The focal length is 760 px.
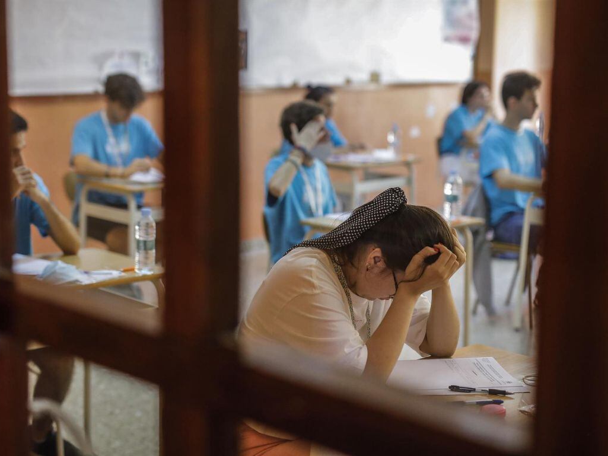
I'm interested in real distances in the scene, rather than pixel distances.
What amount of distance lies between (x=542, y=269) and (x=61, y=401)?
2.40m

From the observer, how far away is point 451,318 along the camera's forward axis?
1844 mm

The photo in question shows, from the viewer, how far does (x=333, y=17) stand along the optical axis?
19.3 ft

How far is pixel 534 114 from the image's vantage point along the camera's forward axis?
14.4ft

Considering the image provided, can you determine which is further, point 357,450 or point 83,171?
point 83,171

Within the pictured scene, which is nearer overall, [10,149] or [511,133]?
[10,149]

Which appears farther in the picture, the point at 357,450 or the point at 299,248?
the point at 299,248

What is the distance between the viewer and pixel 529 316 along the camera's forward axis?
138 inches

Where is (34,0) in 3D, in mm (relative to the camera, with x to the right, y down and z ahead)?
(-1489, -1256, 4183)

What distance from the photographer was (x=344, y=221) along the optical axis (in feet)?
5.93

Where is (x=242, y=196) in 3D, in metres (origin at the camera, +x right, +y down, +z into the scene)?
(-0.04, -0.02, 0.46)

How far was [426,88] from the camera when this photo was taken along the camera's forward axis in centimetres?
700

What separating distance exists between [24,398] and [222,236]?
25cm

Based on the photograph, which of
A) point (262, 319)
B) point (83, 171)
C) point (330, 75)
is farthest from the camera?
point (330, 75)

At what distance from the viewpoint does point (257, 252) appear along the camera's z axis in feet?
18.0

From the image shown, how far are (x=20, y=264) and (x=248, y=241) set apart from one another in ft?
9.92

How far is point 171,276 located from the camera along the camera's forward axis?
0.45 m

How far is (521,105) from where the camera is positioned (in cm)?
414

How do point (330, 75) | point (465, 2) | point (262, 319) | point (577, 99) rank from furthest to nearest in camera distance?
point (465, 2), point (330, 75), point (262, 319), point (577, 99)

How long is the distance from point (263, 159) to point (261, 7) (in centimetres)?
109

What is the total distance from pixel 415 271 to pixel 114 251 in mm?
2563

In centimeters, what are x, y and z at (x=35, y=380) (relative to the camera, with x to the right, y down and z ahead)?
(-86, 49, 243)

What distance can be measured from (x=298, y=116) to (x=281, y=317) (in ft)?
8.59
